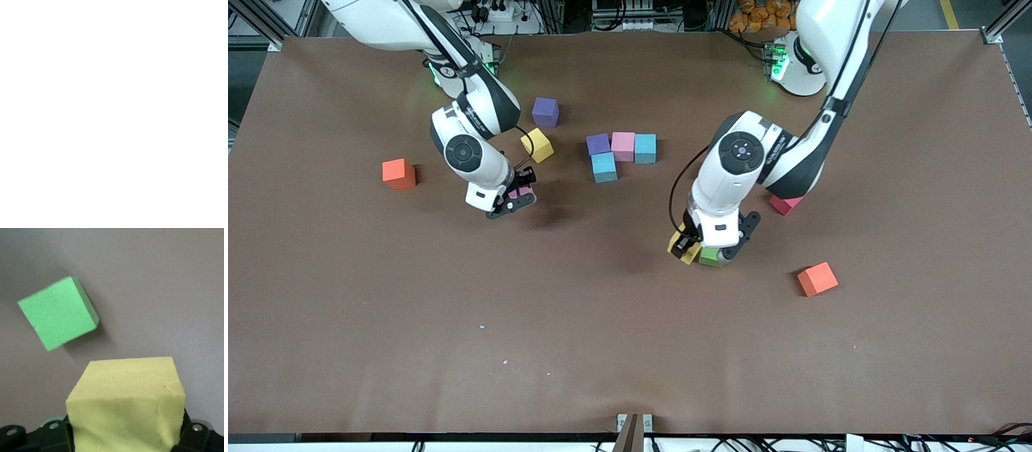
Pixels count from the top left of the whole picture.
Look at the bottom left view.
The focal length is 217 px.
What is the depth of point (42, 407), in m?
0.302
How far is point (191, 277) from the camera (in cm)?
29.8
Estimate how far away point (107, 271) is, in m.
0.281
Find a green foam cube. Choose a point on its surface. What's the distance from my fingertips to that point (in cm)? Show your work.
Where the fingertips would meet: pixel (131, 412), depth ≈ 16.4 cm
Green foam cube: pixel (58, 312), depth ≈ 22.4 cm
Ahead = object depth − fingertip depth = 22.4 − 16.4 = 6.0 cm
Right of the fingertips ≈ -7.9 cm
Down from the fingertips ≈ -8.2 cm
Distance = √(ahead² + right² + down²) = √(6.0² + (-7.9)² + (-8.2)²) = 12.9 cm
